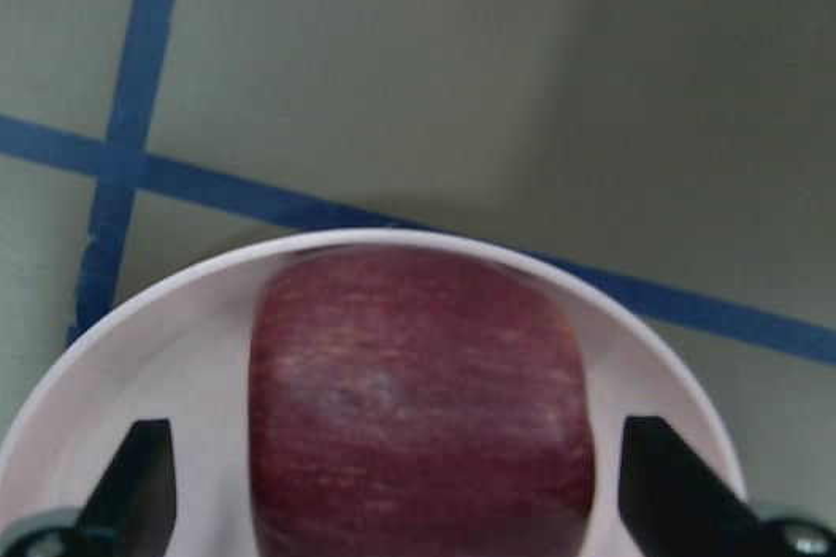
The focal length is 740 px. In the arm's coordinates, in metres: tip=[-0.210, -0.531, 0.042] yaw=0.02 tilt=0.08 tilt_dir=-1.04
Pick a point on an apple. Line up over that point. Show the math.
Apple: at (421, 437)
Spot straight below the gripper: (394, 441)
Gap right in the image ≈ 0.001 m
Gap up in the image ≈ 0.019 m
Image right, in the arm's axes = (cos(yaw), sin(yaw)) = (cos(0.02), sin(0.02)) = (1.000, 0.020)
Image up, in the arm's axes = (-sin(yaw), cos(yaw)) = (-0.020, 1.000)
Move = gap right × image right + gap up × image up = 0.001 × (1.000, 0.020) + 0.019 × (-0.020, 1.000) = (0.001, 0.019) m
Goal = tip + move = (-0.210, -0.531) + (0.001, 0.019) = (-0.209, -0.512) m
Distance to move = √(0.001² + 0.019²) = 0.019 m
Already lined up (within 0.02 m)? 0.019 < 0.02, so yes
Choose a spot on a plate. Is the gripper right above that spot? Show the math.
Plate: at (167, 357)
Spot straight below the gripper: (394, 441)
Gap right in the image ≈ -0.055 m
Gap up in the image ≈ 0.006 m
Image right, in the arm's axes = (cos(yaw), sin(yaw)) = (cos(0.02), sin(0.02)) = (1.000, 0.020)
Image up, in the arm's axes = (-sin(yaw), cos(yaw)) = (-0.020, 1.000)
Move = gap right × image right + gap up × image up = -0.055 × (1.000, 0.020) + 0.006 × (-0.020, 1.000) = (-0.055, 0.005) m
Goal = tip + move = (-0.210, -0.531) + (-0.055, 0.005) = (-0.265, -0.526) m
Distance to move = √((-0.055)² + 0.005²) = 0.055 m
Lined up (within 0.02 m)? 0.055 ≥ 0.02, so no
